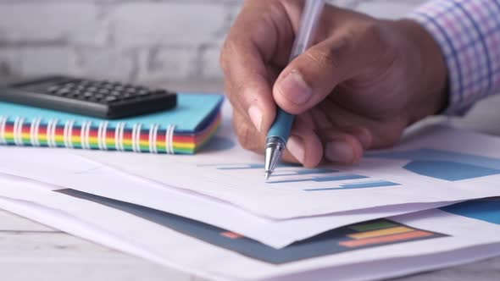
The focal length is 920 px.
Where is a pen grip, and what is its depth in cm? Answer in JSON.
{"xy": [281, 125], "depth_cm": 53.3}
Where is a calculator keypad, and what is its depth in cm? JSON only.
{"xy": [101, 91], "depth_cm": 64.7}
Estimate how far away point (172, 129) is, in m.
0.583
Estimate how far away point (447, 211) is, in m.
0.486
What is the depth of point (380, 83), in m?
0.633
